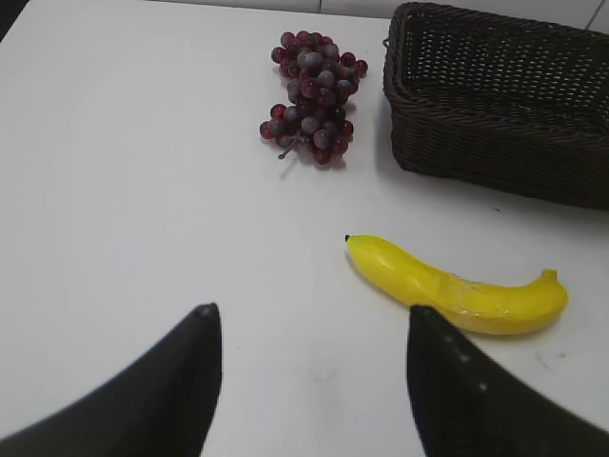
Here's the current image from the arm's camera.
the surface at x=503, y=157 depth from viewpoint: 16.7 in
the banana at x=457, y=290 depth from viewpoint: 13.9 in
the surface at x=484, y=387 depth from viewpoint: 3.1 in
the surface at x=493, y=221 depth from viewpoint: 17.6 in
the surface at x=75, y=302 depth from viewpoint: 13.6 in
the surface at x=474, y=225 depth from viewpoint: 17.3 in
